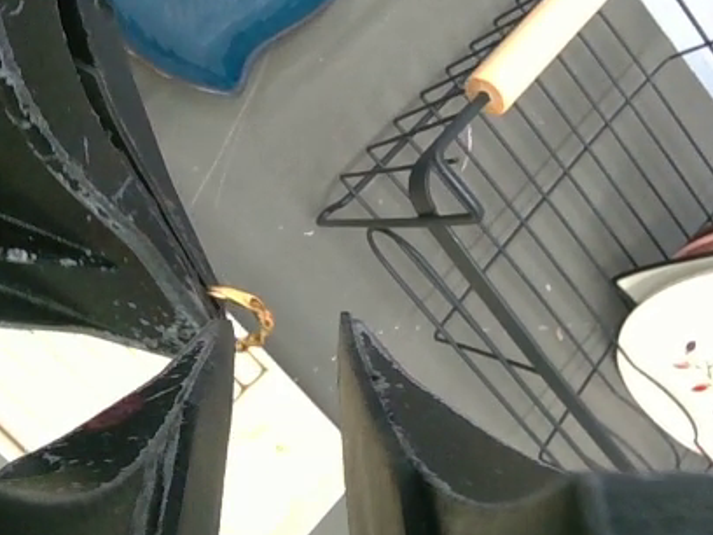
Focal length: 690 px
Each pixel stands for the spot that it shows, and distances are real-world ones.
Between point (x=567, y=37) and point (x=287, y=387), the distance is 246 mm.
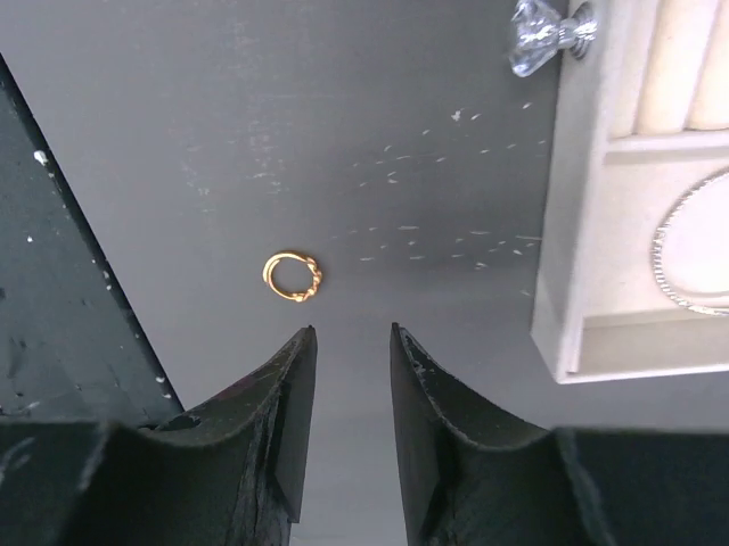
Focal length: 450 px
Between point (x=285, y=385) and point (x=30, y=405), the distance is 178 mm.
